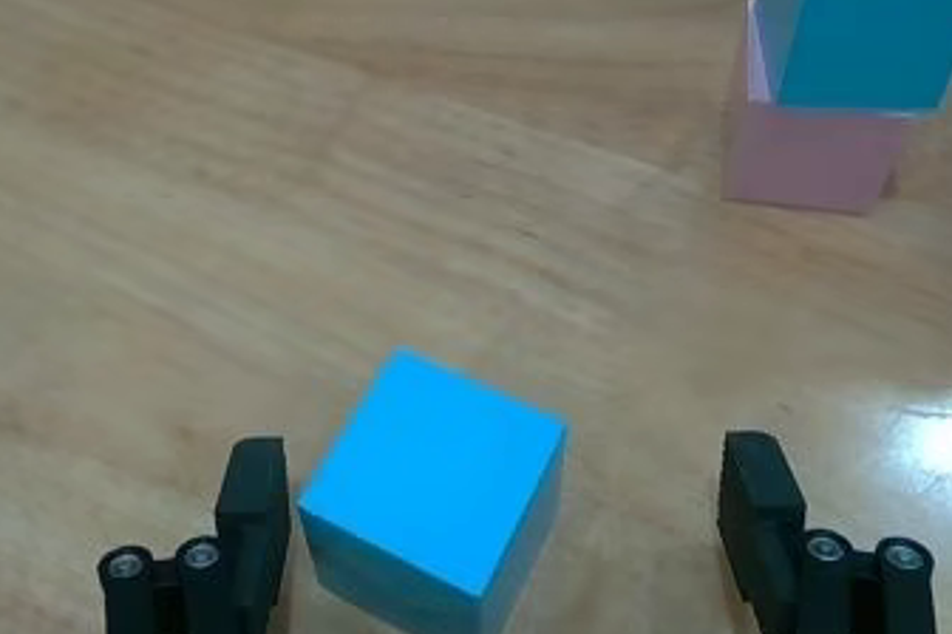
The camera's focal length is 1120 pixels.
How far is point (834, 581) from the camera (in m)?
0.138
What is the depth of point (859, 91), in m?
0.201
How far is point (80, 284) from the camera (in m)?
0.223
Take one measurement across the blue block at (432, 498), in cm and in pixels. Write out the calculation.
Real size ≈ 3.9 cm
Endpoints: (377, 611), (488, 388)
Apparent size = sqrt((488 - 377)^2 + (611 - 388)^2) = 249 px
